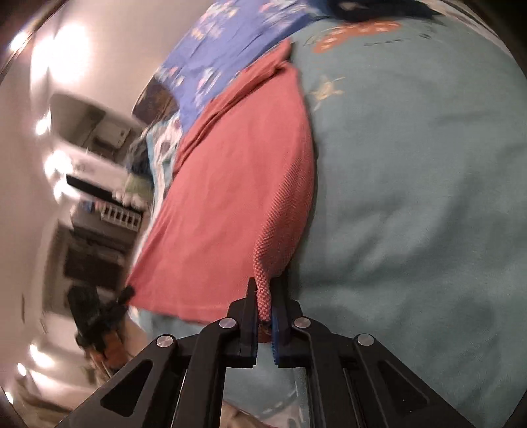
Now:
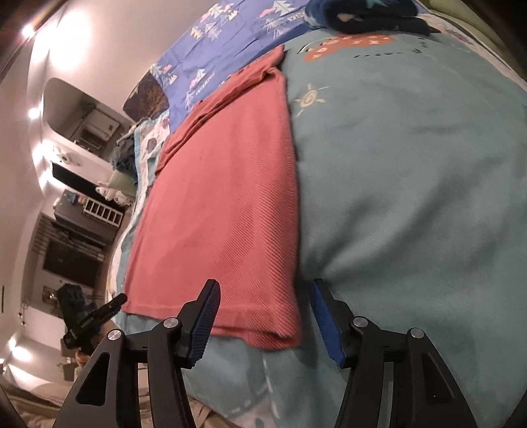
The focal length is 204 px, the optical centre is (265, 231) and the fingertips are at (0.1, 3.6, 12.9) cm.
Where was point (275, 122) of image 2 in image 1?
[294, 116]
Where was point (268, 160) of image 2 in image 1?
[291, 156]
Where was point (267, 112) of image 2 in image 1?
[284, 106]
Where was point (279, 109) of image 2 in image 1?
[296, 102]
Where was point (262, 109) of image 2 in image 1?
[278, 103]
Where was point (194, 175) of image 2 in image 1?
[213, 176]
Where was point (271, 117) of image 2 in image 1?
[289, 111]
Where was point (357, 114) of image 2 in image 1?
[377, 105]
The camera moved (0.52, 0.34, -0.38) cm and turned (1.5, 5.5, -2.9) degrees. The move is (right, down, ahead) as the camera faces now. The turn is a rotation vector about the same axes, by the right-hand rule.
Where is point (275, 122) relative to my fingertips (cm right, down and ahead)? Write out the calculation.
Same point in image 1: (294, 116)
Lens distortion: too large to triangulate
Estimated depth ≈ 17.8 cm
Right of the camera ≈ 1.0 cm
Down from the camera ≈ -10.7 cm
From the fingertips = (right, down, depth) − fingertips = (1.0, -10.7, 17.8) − (0.1, 3.6, 12.9) = (0.9, -14.3, 4.9) cm
Is that point where the fingertips would close? no
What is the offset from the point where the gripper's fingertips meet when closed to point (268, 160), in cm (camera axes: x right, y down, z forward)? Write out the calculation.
Same point in image 1: (291, 156)
Lens distortion: small
With the camera's turn undone = (291, 156) rotated by (-1.5, -5.5, 2.9) degrees = (275, 163)
Shift in x = 275 − 268 = 7 px, too small to triangulate
Estimated depth ≈ 16.1 cm
Right of the camera ≈ 0.3 cm
Down from the camera ≈ -5.9 cm
From the fingertips = (right, down, depth) − fingertips = (0.3, -5.9, 16.1) − (0.1, 3.6, 12.9) = (0.2, -9.5, 3.2) cm
Is that point where the fingertips would close? no
